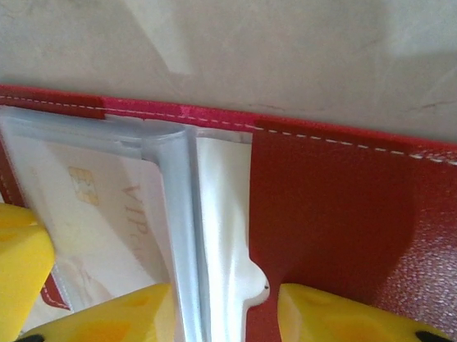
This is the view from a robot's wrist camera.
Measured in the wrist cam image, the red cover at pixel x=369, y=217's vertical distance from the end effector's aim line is three centimetres up.
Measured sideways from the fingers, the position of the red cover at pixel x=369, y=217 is three centimetres right.
